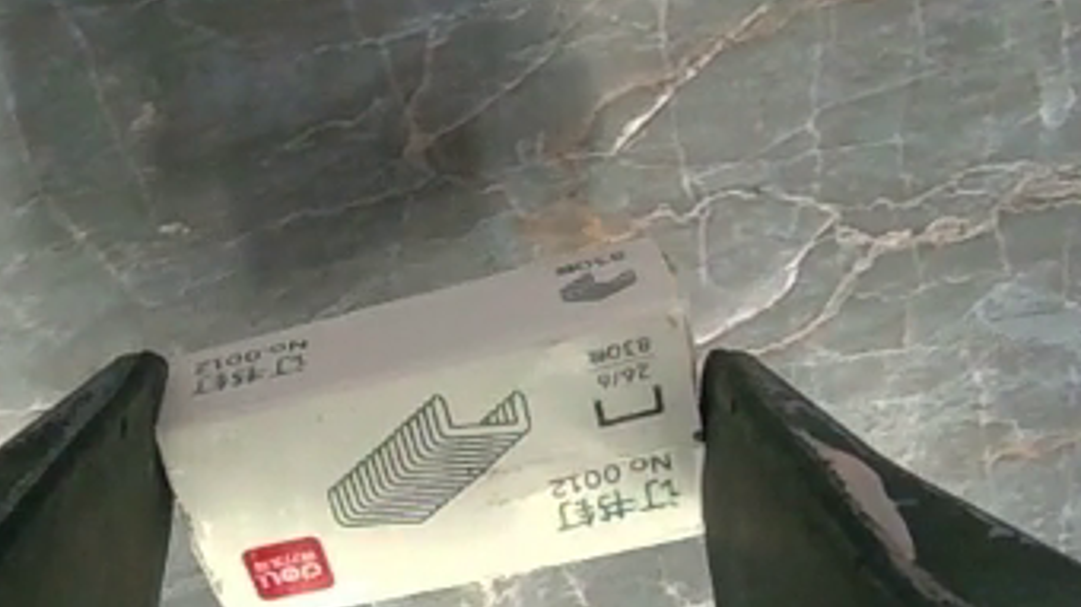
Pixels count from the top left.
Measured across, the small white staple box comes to 30 mm.
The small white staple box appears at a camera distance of 137 mm.
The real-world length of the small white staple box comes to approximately 52 mm.
